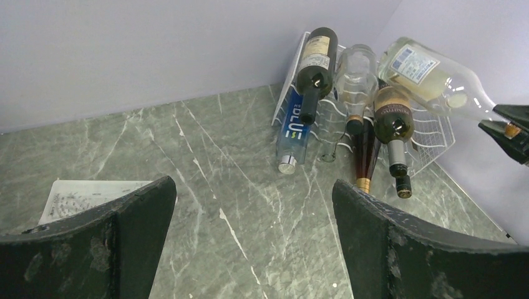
How far in the gripper's pointing direction does the blue-labelled bottle near (292, 138) lie beyond the fingertips?
(1) 115.5 cm (2) 27.5 cm (3) 56.4 cm (4) 236.5 cm
(2) 27.5 cm
Gripper needs to go left or right to reach the blue-labelled bottle near (292, 138)?
(1) right (2) left
(1) right
